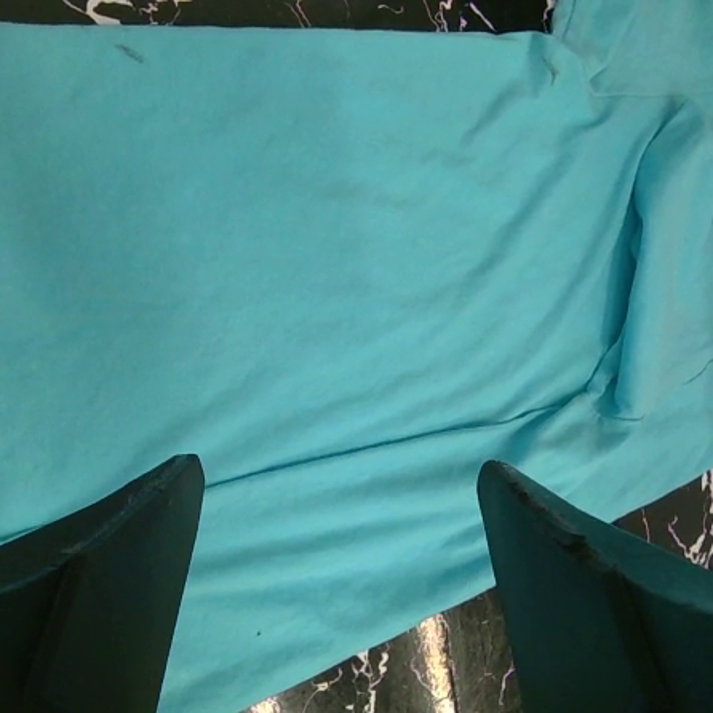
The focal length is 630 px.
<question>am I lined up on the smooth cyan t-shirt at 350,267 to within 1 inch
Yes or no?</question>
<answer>No</answer>
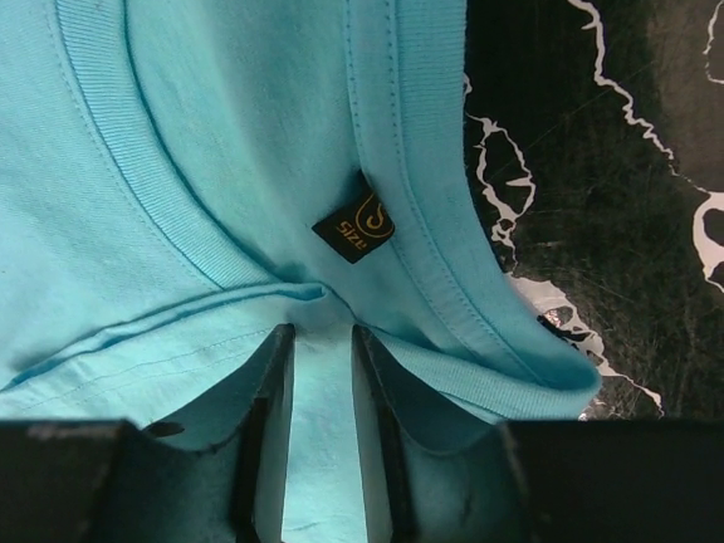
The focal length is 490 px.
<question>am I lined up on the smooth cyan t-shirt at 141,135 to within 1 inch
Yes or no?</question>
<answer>No</answer>
